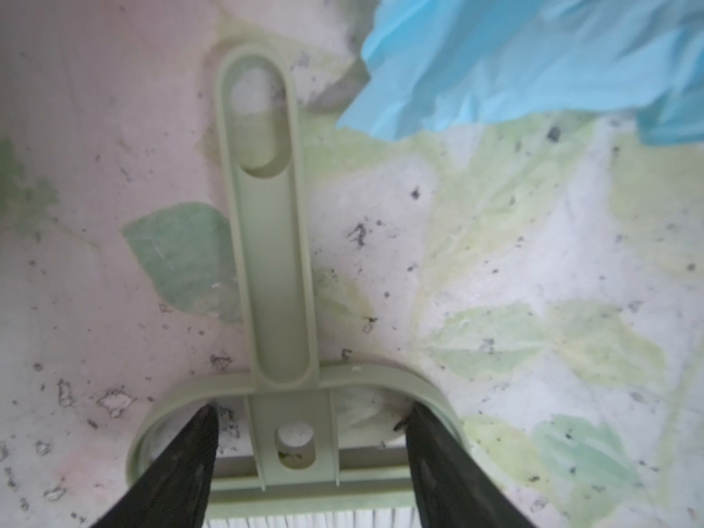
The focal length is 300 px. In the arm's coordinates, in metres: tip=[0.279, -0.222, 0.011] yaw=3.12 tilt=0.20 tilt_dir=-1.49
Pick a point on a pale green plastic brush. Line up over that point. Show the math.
Pale green plastic brush: pixel (268, 251)
Going straight down, the gripper lands at: (311, 426)
Offset right in the image ≈ -0.011 m
Offset up in the image ≈ 0.054 m
Image right, in the arm's axes = (cos(yaw), sin(yaw)) = (cos(3.12), sin(3.12)) = (-1.000, 0.022)
Image up, in the arm's axes = (-sin(yaw), cos(yaw)) = (-0.022, -1.000)
Move = offset right * image right + offset up * image up = -0.011 * (-1.000, 0.022) + 0.054 * (-0.022, -1.000) = (0.010, -0.054) m
Target = tip + move = (0.279, -0.222) + (0.010, -0.054) = (0.289, -0.276) m
Length of the move = sqrt(0.010^2 + (-0.054)^2) = 0.055 m
Lined up to begin with (within 0.02 m)? 0.055 >= 0.02, so no
